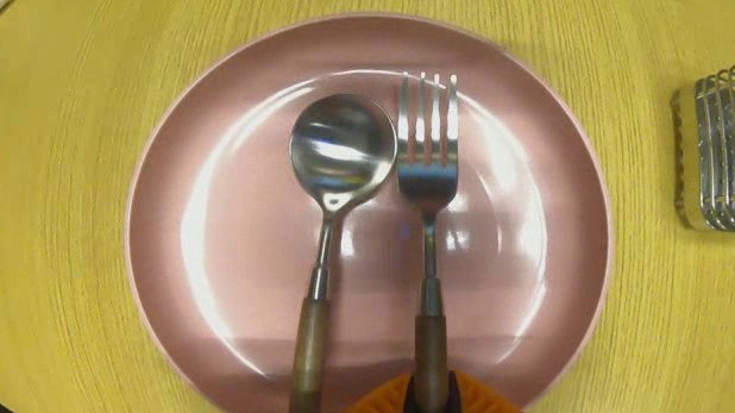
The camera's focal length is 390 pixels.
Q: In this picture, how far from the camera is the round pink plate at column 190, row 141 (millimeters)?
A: 150 millimeters
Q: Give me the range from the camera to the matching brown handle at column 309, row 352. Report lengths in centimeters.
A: 13.8 centimeters
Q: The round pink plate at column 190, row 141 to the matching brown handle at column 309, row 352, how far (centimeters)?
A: 10.8 centimeters
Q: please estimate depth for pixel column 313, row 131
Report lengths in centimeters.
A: 14.7 centimeters
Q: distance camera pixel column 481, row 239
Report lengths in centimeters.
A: 16.0 centimeters
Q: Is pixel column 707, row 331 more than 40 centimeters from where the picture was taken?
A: nope
